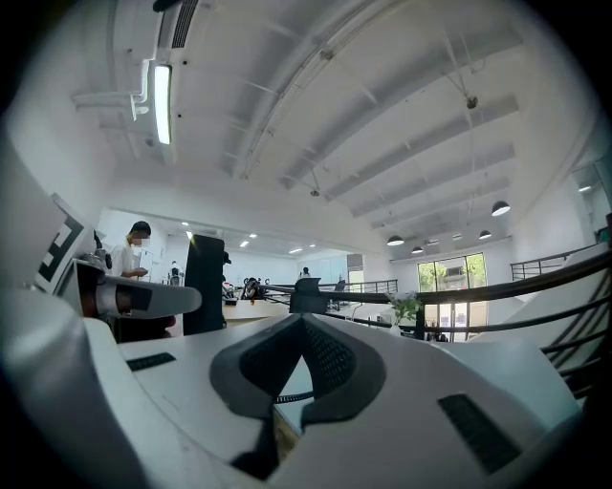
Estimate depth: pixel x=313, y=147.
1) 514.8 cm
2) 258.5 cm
2

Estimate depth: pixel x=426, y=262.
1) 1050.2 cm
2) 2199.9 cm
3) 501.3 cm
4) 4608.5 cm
3

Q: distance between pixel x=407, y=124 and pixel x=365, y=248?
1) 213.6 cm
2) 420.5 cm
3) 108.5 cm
2

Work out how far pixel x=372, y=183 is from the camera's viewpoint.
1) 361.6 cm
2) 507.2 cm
1

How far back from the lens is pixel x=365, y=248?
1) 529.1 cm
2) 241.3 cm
1

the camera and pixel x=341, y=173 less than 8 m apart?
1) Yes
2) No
1

